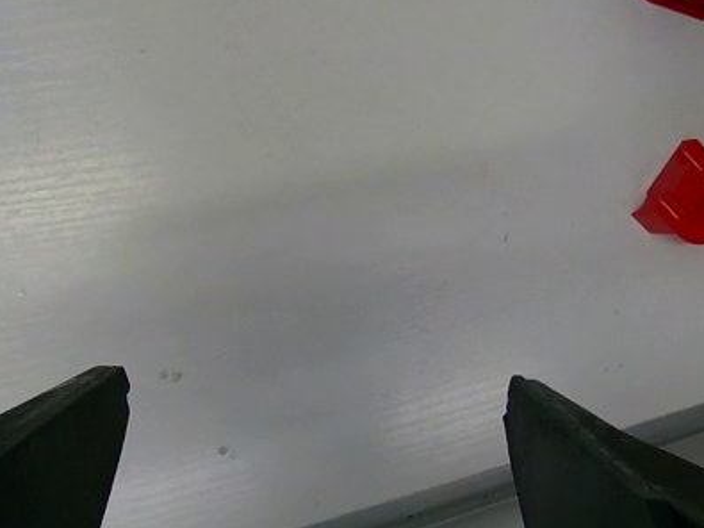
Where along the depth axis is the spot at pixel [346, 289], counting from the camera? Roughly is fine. The spot at pixel [346, 289] sits about 31 cm away.
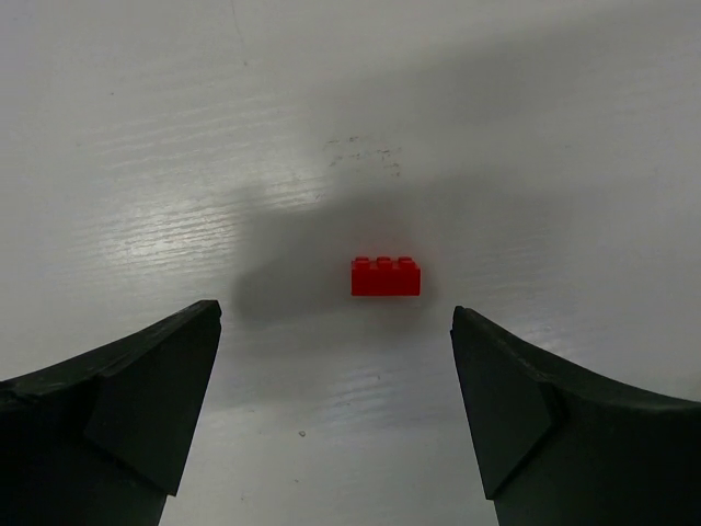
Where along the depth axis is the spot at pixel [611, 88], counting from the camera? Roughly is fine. The spot at pixel [611, 88] sits about 15 cm away.
